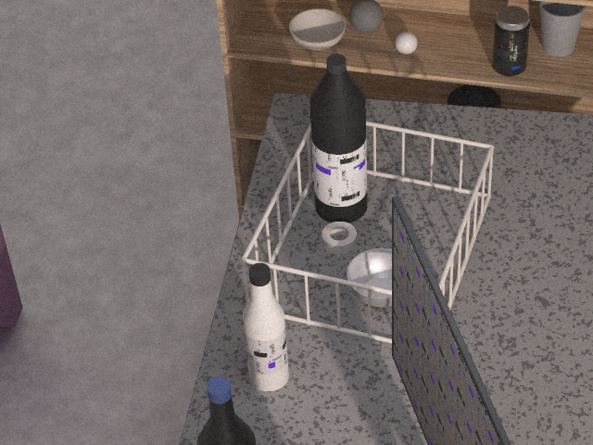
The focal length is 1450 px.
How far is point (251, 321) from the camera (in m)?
2.064
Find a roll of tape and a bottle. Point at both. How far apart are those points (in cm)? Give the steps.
Roll of tape: pixel (341, 244), depth ~ 234.5 cm
Bottle: pixel (339, 145), depth ~ 228.2 cm
Gap in the image plane ~ 15.7 cm
Depth gap = 234.5 - 228.2 = 6.3 cm
Total distance = sqrt(gap in the image plane**2 + depth gap**2) = sqrt(15.7**2 + 6.3**2) = 16.9 cm
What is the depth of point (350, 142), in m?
2.283
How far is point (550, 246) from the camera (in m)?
2.347
